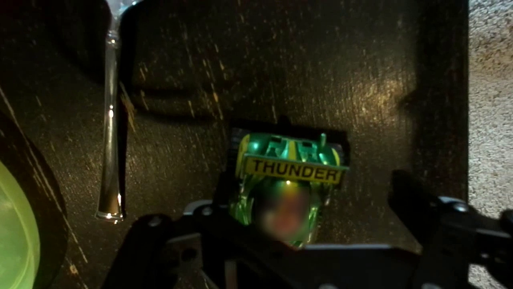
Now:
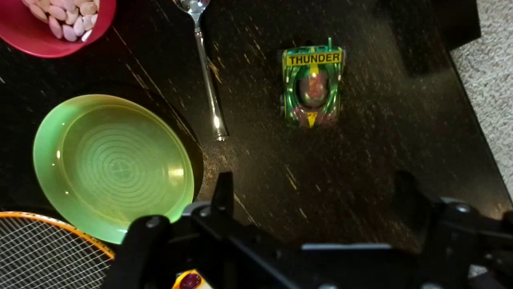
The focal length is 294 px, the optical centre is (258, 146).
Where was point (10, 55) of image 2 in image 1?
out of view
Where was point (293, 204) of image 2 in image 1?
out of view
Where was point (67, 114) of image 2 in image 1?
out of view
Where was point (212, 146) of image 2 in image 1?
[91, 225]
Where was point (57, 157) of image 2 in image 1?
out of view
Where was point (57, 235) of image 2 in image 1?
out of view
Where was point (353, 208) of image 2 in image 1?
out of view
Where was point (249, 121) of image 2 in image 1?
[167, 204]
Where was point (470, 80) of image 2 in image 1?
hidden
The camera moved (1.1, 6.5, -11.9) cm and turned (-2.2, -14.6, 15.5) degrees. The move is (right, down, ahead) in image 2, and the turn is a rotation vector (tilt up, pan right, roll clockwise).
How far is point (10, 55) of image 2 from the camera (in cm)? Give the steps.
Same point in image 1: out of view, so can't triangulate
Depth by eye ≈ 32.4 cm
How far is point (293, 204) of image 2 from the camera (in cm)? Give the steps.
Same point in image 1: out of view, so can't triangulate
Depth by eye ≈ 34.9 cm
